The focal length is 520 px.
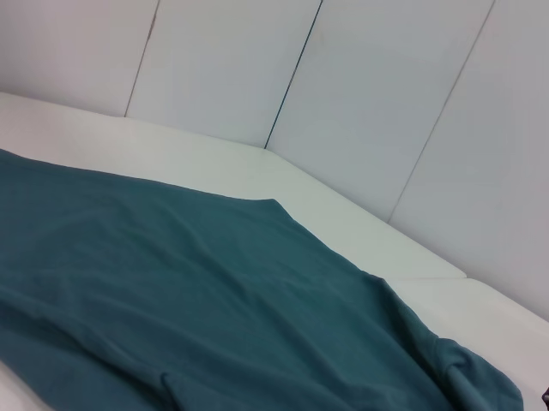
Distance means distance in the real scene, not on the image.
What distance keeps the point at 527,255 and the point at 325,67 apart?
1.949 feet

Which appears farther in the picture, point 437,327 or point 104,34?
point 104,34

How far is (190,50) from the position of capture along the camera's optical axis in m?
1.042

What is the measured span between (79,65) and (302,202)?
455 millimetres

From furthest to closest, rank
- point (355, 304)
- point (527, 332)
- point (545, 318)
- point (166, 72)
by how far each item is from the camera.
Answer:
point (166, 72), point (545, 318), point (527, 332), point (355, 304)

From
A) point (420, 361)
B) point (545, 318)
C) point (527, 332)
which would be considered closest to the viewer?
point (420, 361)

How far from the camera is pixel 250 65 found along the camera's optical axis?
1.155 metres

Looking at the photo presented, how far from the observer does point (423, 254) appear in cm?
92.1

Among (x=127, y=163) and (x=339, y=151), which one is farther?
(x=339, y=151)

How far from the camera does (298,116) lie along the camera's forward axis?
4.054 ft

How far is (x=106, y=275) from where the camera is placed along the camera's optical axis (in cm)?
43.7

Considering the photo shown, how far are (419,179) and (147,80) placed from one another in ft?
1.825

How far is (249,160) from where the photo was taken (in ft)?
3.555

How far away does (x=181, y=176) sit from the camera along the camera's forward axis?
0.794 metres

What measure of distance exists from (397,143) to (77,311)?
0.811m

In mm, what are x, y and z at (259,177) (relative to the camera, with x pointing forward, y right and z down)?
(984, -18, -60)

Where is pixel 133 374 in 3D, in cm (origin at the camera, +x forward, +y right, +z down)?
(30.3, -7.8, 9.5)

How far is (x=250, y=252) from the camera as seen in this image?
60.5 centimetres

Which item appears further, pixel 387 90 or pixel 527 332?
pixel 387 90

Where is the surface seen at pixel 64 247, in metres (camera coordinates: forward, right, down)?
(0.457, -0.177, 0.033)

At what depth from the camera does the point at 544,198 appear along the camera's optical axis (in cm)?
85.7

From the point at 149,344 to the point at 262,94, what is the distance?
0.922m

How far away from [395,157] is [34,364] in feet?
2.844
